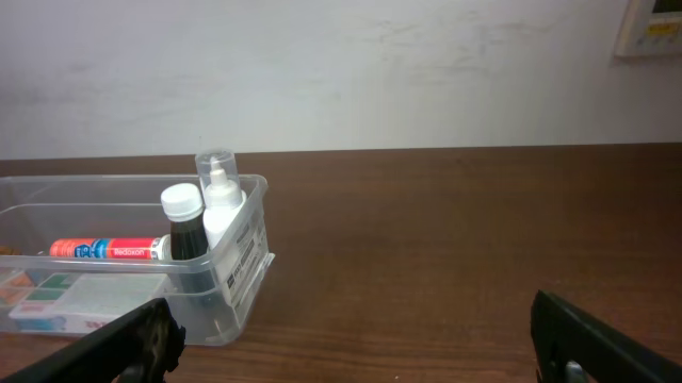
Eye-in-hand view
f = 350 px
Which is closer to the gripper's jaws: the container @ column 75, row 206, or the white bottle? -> The white bottle.
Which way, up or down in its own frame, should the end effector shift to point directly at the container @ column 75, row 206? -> Down.
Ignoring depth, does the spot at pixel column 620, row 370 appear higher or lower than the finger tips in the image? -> Lower.
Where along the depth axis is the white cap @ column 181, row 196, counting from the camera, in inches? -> 10.8 inches.
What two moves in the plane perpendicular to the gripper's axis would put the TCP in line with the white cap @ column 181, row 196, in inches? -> Left: 4.9 inches, down: 1.8 inches.
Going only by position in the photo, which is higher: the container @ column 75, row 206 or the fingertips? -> The container @ column 75, row 206.
